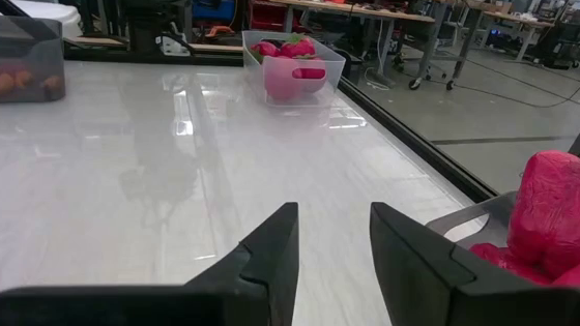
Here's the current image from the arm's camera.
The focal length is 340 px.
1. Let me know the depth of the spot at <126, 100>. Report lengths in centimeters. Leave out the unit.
50.0
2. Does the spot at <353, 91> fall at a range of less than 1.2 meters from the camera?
yes
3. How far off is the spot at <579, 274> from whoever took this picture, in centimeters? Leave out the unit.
15.7
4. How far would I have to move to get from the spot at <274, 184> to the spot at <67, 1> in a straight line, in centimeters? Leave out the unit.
238.0
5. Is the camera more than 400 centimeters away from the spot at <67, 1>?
no
